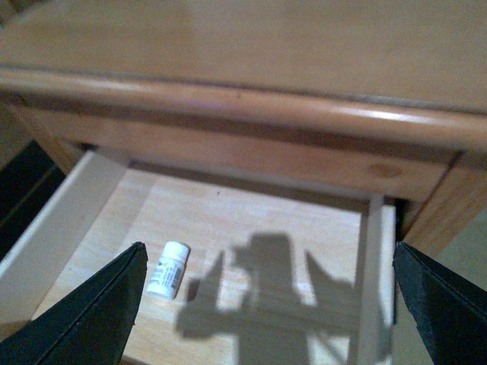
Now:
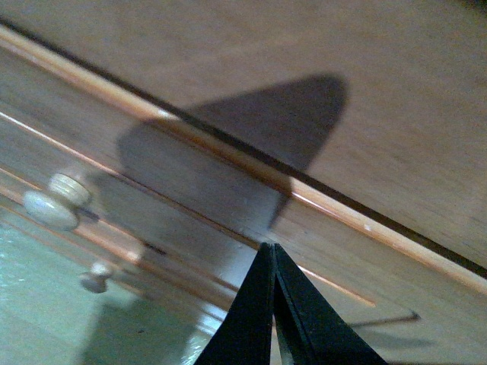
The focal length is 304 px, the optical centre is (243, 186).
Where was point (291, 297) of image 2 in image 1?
on the gripper
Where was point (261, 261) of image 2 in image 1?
on the gripper
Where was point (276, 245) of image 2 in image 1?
on the gripper
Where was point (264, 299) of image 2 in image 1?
on the gripper
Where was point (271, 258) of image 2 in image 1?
on the gripper
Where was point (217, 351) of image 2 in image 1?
on the gripper
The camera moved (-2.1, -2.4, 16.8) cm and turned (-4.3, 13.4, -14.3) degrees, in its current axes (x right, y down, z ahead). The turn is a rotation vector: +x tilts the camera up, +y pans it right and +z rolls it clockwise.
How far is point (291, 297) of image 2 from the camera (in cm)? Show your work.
Same point in image 1: it moves with the camera, so can't triangulate
Depth by eye ≈ 7.4 cm
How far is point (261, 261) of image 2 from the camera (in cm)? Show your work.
Same point in image 1: it moves with the camera, so can't triangulate
Depth by eye ≈ 8.6 cm
